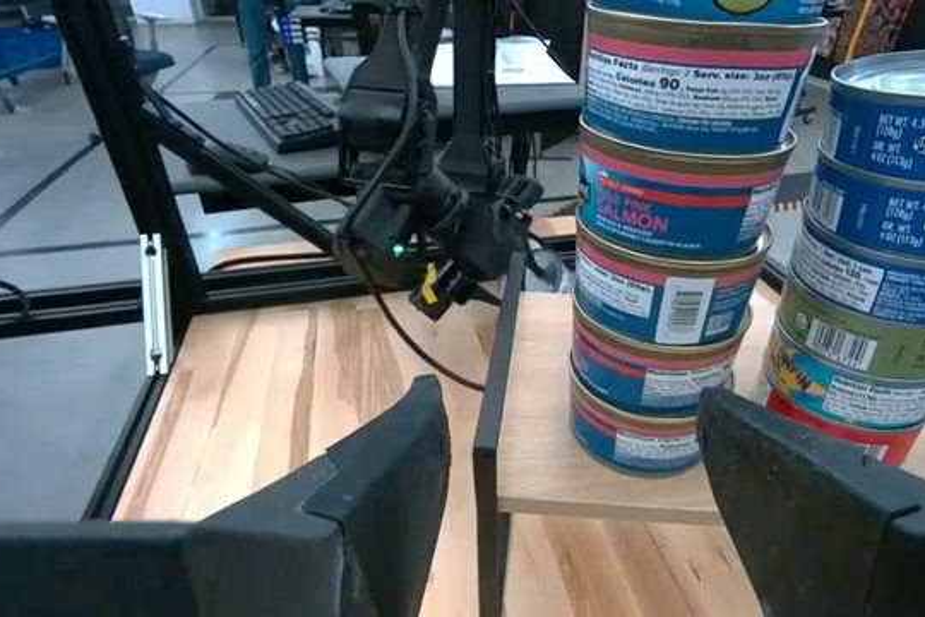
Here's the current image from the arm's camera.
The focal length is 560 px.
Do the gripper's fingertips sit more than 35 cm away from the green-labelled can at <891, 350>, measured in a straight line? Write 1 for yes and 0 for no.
0
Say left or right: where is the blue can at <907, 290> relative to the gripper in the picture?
Right
